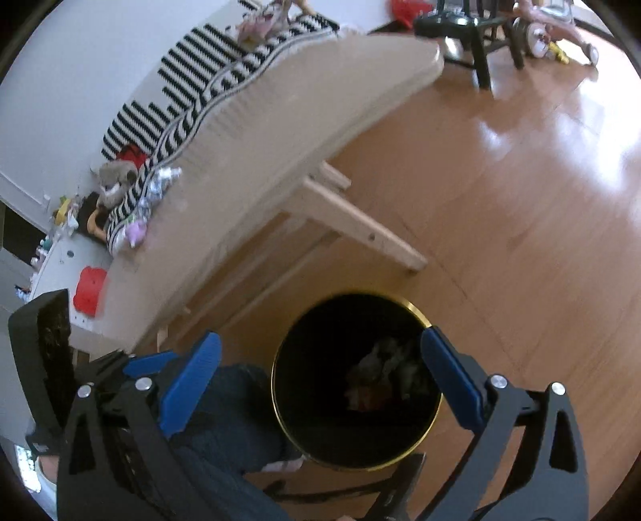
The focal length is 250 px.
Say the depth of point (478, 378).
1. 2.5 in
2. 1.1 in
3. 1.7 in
1
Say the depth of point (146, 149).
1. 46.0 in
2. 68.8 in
1
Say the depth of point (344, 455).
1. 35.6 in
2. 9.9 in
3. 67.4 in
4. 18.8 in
2
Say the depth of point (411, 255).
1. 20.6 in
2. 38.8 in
1
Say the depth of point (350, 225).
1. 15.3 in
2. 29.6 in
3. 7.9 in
1
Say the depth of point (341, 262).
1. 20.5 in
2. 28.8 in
2
